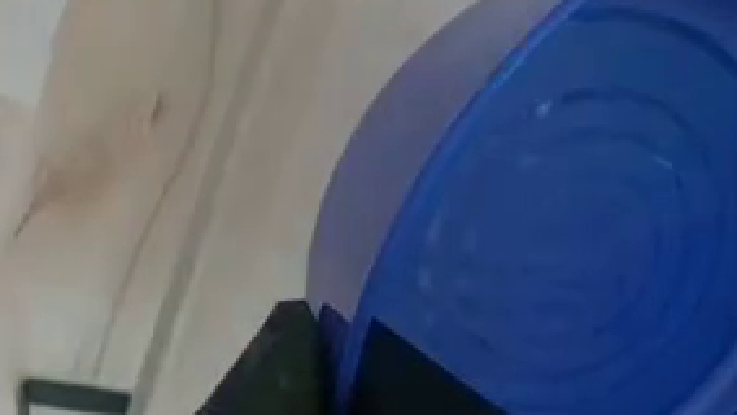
For this image, determine the depth of the spot at (159, 403). In cm, please. Digits only. Answer: 35.4
What is the Euclidean distance between the spot at (159, 403) and the blue bowl at (704, 182)? In cm, please. Digits only. Answer: 26.4
depth of the spot at (701, 120)
In cm, please. Digits only. Answer: 14.9
Which one is less deep in the scene, the blue bowl at (704, 182) or the spot at (195, 224)? Answer: blue bowl at (704, 182)
Depth-wise, the spot at (136, 286) or the spot at (582, 177): which comes first? Answer: spot at (582, 177)
